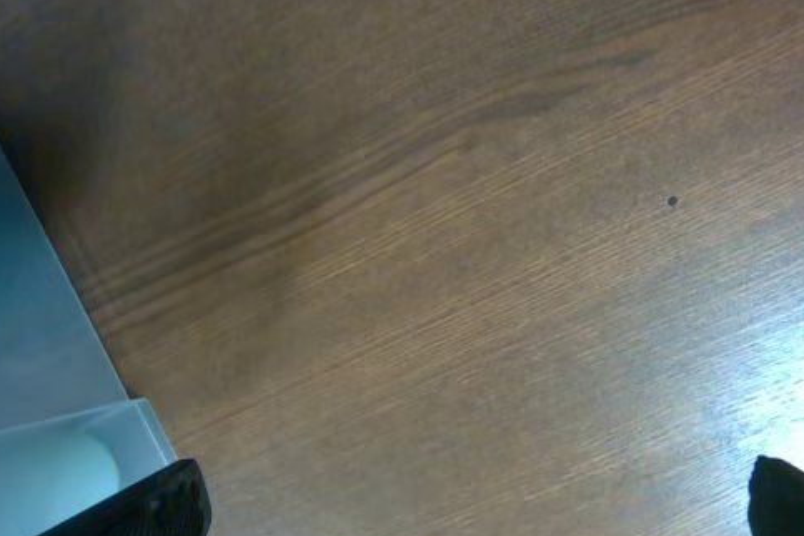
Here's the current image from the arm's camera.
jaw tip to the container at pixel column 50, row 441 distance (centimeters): 26
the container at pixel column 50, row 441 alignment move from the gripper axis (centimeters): left: 20 / down: 10
